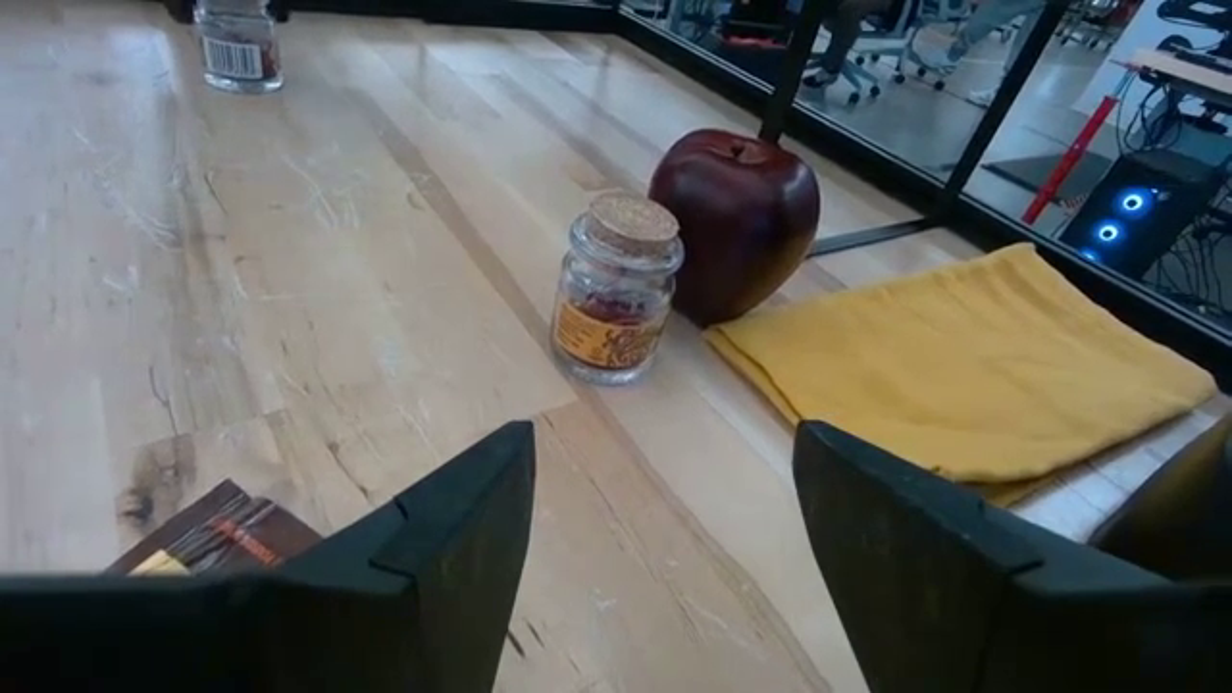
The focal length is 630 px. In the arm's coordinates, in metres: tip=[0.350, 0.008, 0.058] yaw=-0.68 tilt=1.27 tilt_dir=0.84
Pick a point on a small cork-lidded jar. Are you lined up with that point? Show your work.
Small cork-lidded jar: at (626, 251)
Going straight down, the gripper lands at: (611, 648)
Error right in the image ≈ -0.003 m
Error up in the image ≈ 0.103 m
Image right, in the arm's axes = (cos(yaw), sin(yaw)) = (cos(-0.68), sin(-0.68)) = (0.778, -0.629)
Image up, in the arm's axes = (-sin(yaw), cos(yaw)) = (0.629, 0.778)
Move = error right × image right + error up × image up = -0.003 × (0.778, -0.629) + 0.103 × (0.629, 0.778) = (0.062, 0.082) m
Goal = tip + move = (0.350, 0.008) + (0.062, 0.082) = (0.412, 0.090) m
Distance to move = √(0.062² + 0.082²) = 0.103 m
Lined up (within 0.02 m)? 0.103 ≥ 0.02, so no
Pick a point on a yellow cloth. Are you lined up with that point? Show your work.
Yellow cloth: at (959, 362)
Going straight down, the gripper lands at: (611, 648)
Error right in the image ≈ 0.156 m
Error up in the image ≈ 0.136 m
Image right, in the arm's axes = (cos(yaw), sin(yaw)) = (cos(-0.68), sin(-0.68)) = (0.778, -0.629)
Image up, in the arm's axes = (-sin(yaw), cos(yaw)) = (0.629, 0.778)
Move = error right × image right + error up × image up = 0.156 × (0.778, -0.629) + 0.136 × (0.629, 0.778) = (0.207, 0.008) m
Goal = tip + move = (0.350, 0.008) + (0.207, 0.008) = (0.557, 0.016) m
Distance to move = √(0.207² + 0.008²) = 0.207 m
Lined up (within 0.02 m)? 0.207 ≥ 0.02, so no
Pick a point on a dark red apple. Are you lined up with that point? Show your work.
Dark red apple: at (734, 183)
Going straight down, the gripper lands at: (611, 648)
Error right in the image ≈ 0.034 m
Error up in the image ≈ 0.137 m
Image right, in the arm's axes = (cos(yaw), sin(yaw)) = (cos(-0.68), sin(-0.68)) = (0.778, -0.629)
Image up, in the arm's axes = (-sin(yaw), cos(yaw)) = (0.629, 0.778)
Move = error right × image right + error up × image up = 0.034 × (0.778, -0.629) + 0.137 × (0.629, 0.778) = (0.113, 0.085) m
Goal = tip + move = (0.350, 0.008) + (0.113, 0.085) = (0.463, 0.093) m
Distance to move = √(0.113² + 0.085²) = 0.141 m
Lined up (within 0.02 m)? 0.141 ≥ 0.02, so no
